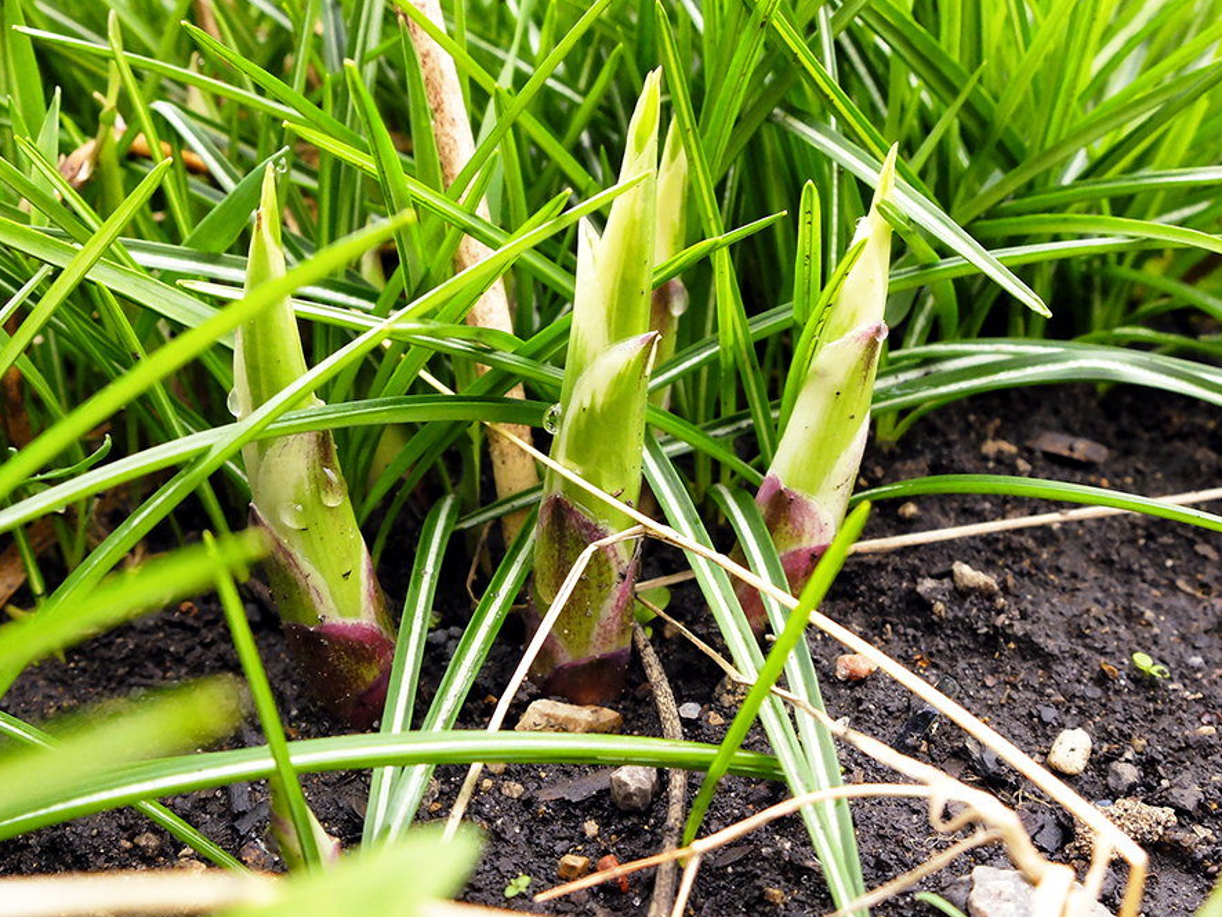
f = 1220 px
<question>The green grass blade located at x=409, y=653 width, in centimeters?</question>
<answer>0.4 cm.</answer>
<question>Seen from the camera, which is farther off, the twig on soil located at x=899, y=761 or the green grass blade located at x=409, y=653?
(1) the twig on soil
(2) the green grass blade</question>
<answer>2</answer>
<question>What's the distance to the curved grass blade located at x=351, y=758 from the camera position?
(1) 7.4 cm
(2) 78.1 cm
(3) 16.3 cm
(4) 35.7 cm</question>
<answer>3</answer>
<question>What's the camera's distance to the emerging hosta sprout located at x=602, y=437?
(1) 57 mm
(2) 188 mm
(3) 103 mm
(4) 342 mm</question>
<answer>2</answer>
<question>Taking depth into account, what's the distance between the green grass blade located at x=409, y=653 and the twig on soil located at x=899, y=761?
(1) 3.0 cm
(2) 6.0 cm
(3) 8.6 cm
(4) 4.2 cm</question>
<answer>3</answer>
